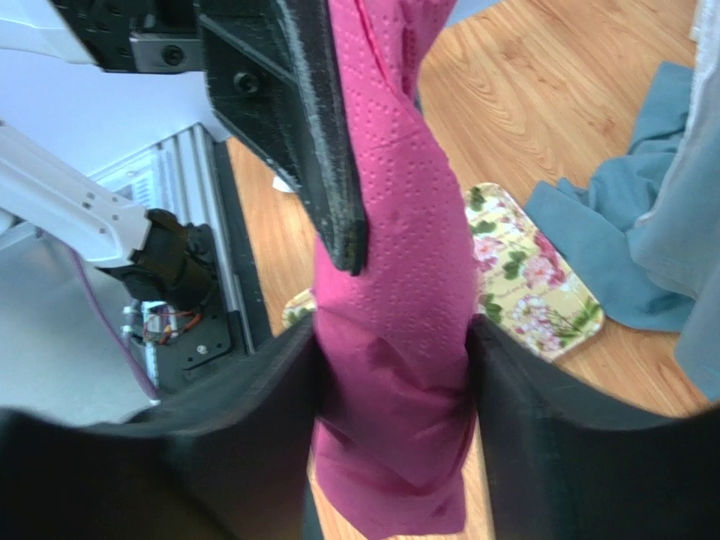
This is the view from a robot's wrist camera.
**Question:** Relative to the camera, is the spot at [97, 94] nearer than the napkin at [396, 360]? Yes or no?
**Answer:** no

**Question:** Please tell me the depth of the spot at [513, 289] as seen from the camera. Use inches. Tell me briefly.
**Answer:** From the viewpoint of this photo, the spot at [513, 289] is 19.7 in away.

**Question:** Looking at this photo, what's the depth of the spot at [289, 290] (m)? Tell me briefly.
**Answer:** In this image, the depth of the spot at [289, 290] is roughly 0.607 m.

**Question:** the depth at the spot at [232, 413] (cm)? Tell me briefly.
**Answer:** Along the camera's viewing axis, the spot at [232, 413] is 7.7 cm out.

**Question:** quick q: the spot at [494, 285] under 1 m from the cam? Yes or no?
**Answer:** yes

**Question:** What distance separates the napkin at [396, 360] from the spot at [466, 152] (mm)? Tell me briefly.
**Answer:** The distance separating the napkin at [396, 360] and the spot at [466, 152] is roughly 541 mm.

